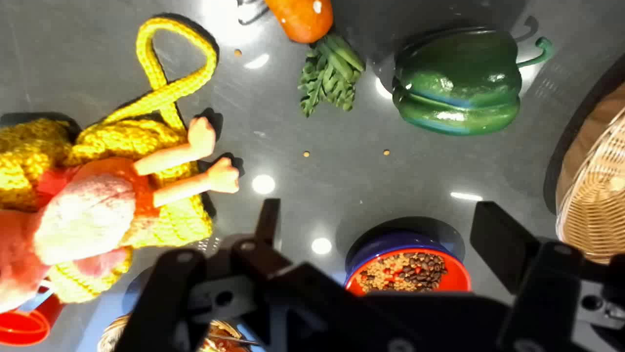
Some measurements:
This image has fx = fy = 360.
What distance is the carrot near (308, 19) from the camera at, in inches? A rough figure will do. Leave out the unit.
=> 10
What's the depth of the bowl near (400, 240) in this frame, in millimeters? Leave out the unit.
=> 384
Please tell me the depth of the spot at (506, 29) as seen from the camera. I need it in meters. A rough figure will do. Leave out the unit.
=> 0.29
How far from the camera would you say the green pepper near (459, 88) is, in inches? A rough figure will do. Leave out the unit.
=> 9
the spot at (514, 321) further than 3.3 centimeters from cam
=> yep
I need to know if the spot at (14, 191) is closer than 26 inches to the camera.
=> yep
